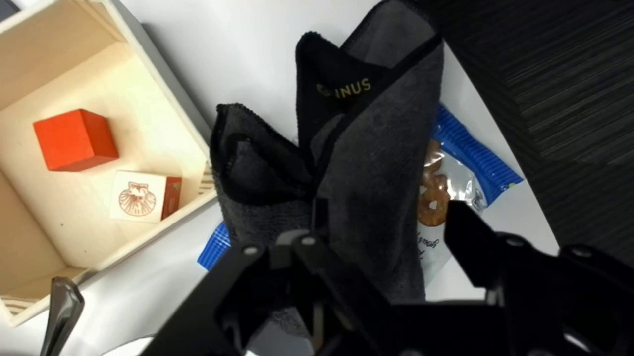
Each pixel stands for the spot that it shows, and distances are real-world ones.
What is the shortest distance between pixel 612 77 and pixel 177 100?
1.312 m

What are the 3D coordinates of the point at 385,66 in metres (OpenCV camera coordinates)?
(0.044, -0.076, 0.244)

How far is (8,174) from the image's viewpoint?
0.794ft

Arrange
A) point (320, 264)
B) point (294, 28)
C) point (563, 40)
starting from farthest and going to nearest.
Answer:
point (563, 40), point (294, 28), point (320, 264)

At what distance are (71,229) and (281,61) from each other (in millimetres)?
183

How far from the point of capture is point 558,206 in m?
1.071

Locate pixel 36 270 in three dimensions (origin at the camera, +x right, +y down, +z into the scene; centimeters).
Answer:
(-16.1, 5.2, 20.7)

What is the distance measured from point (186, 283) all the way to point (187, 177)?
74 millimetres

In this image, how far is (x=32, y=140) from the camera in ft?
0.798

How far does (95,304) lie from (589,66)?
1321mm

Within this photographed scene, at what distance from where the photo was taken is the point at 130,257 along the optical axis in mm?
249

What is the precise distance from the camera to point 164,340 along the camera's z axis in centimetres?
8.1

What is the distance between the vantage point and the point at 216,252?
0.244m

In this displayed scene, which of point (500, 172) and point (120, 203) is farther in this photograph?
point (500, 172)

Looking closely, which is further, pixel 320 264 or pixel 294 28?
pixel 294 28

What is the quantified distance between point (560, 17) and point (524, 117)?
31.4 cm

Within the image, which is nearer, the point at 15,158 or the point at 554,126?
the point at 15,158

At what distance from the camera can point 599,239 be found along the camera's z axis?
42.56 inches

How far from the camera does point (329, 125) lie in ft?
0.791

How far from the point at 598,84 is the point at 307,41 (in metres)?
1.186

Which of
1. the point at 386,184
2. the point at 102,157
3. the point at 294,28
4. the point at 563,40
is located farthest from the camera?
the point at 563,40

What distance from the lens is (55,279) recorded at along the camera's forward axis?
0.600ft

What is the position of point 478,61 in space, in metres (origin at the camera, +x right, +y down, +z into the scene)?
(0.456, -0.341, 1.047)
